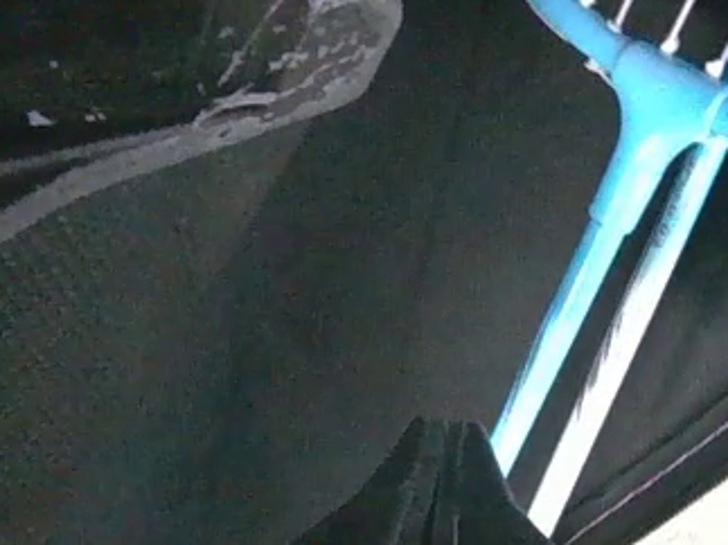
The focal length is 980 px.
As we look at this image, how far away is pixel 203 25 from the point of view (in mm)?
69

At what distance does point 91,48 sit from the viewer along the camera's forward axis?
65 mm

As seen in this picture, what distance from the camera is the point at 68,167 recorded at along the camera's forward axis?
0.072 meters

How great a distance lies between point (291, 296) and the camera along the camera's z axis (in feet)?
0.847

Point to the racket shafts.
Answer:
(566, 314)

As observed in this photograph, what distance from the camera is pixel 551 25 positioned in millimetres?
210

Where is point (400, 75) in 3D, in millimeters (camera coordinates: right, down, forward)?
(9, -47, 236)

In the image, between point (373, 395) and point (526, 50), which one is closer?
point (526, 50)

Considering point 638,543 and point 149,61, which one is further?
point 638,543

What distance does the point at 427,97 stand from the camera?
0.237m

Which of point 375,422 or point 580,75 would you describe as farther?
point 375,422

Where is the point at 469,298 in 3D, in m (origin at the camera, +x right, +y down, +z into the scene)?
(0.027, 0.007, 0.248)

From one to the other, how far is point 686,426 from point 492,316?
0.056 meters

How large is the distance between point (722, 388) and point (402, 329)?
0.270 ft

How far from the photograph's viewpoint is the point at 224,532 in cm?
28.3

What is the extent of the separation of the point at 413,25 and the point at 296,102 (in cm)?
15.5

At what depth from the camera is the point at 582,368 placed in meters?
0.235

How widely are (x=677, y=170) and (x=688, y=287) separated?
0.030m
